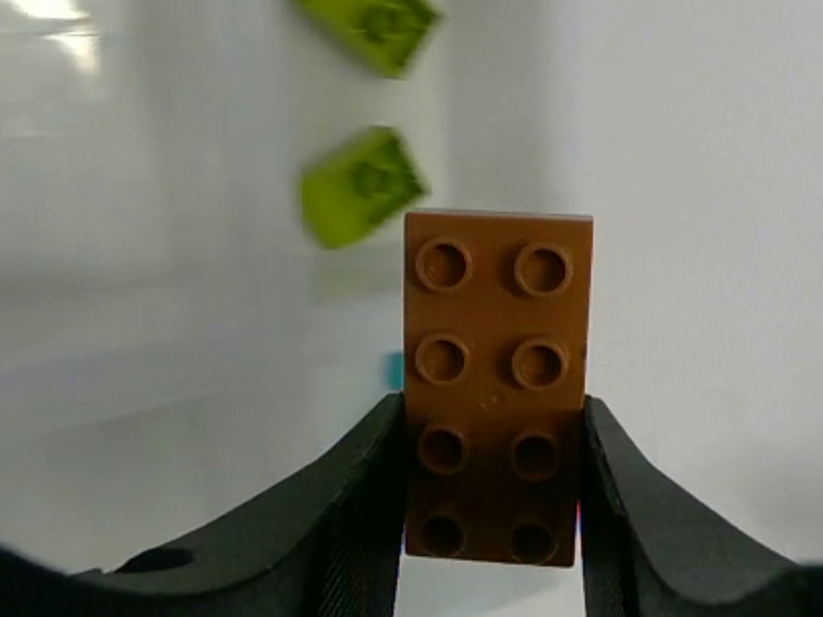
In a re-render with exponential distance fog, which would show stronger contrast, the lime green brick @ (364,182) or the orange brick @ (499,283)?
the orange brick
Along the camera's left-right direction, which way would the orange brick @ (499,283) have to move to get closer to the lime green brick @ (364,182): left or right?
left
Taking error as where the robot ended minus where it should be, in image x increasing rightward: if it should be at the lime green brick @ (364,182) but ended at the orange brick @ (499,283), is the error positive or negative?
positive
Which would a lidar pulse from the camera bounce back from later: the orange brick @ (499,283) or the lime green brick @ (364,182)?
the lime green brick
